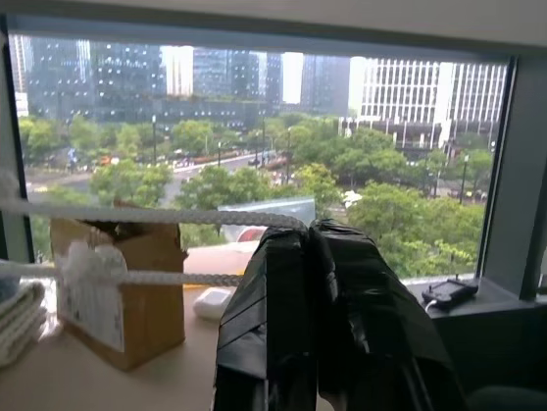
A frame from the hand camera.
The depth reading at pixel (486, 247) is 41.1 in.
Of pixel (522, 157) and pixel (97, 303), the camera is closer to pixel (97, 303).
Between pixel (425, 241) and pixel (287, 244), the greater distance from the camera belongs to pixel (425, 241).
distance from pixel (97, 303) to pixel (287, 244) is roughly 15.0 in
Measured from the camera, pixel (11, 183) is 5.6 in away.
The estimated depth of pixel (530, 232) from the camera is 37.3 in.
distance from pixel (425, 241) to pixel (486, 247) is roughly 7.3 in
